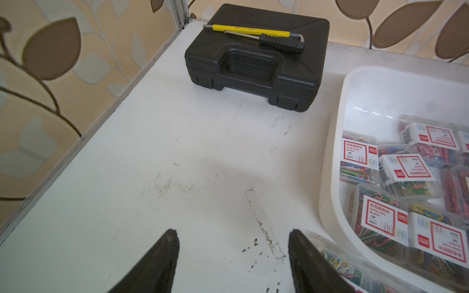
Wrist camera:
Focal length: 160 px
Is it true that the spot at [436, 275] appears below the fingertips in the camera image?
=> Yes.
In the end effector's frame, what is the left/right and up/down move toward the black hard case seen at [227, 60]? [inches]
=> It's 0.4 in to the left and 3.3 in up in the gripper's frame.
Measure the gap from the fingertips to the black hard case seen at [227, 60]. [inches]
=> Distance is 10.7 in.
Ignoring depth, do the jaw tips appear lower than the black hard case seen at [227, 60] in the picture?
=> Yes.
